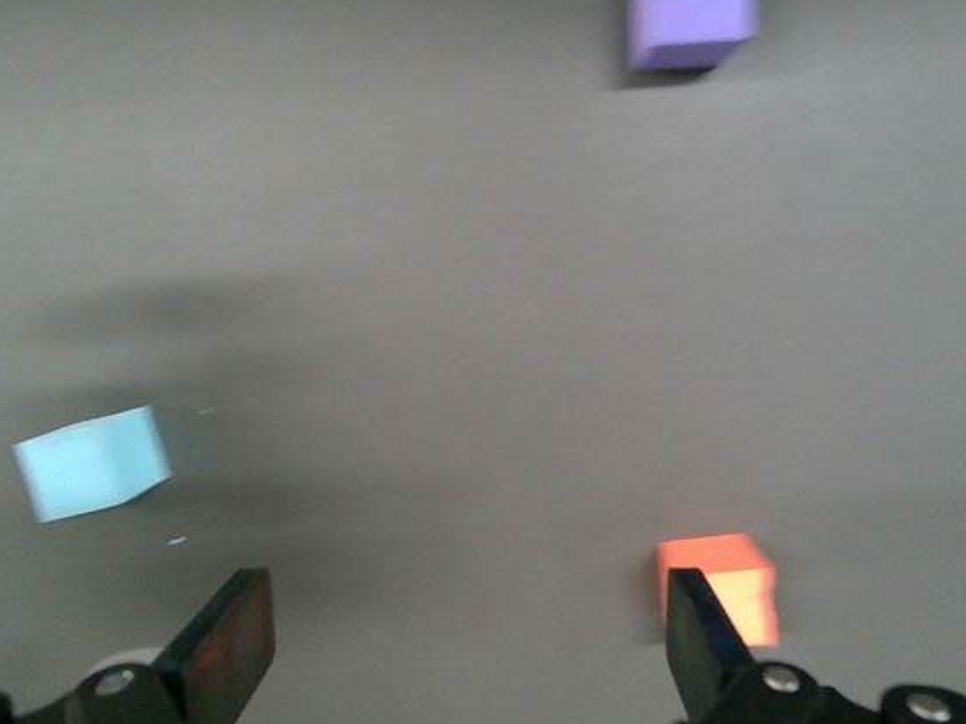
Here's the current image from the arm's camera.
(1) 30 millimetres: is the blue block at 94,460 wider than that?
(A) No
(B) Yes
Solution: (B) Yes
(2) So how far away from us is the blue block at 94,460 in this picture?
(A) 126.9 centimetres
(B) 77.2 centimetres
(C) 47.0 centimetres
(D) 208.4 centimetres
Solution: (C) 47.0 centimetres
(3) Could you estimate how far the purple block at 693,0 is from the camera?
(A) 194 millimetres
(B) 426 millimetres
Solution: (B) 426 millimetres
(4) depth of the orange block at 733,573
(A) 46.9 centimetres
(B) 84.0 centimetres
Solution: (A) 46.9 centimetres
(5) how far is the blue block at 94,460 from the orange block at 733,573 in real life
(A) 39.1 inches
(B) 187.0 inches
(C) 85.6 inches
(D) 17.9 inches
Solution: (D) 17.9 inches
